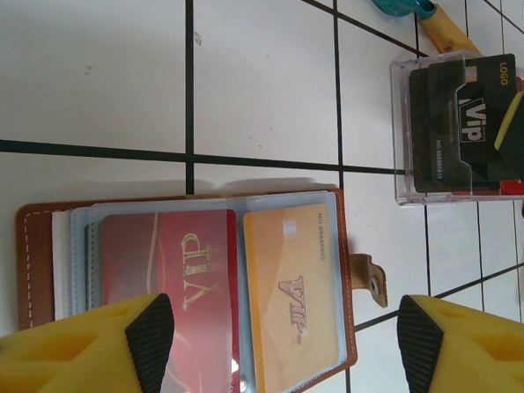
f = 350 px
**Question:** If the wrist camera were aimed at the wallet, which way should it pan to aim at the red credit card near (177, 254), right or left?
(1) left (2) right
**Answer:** 1

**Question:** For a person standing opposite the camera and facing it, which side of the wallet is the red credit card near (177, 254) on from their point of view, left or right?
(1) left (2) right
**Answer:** 2

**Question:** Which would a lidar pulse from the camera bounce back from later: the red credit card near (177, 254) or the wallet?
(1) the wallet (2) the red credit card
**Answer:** 1

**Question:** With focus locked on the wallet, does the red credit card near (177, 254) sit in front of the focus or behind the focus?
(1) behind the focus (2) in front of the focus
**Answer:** 2

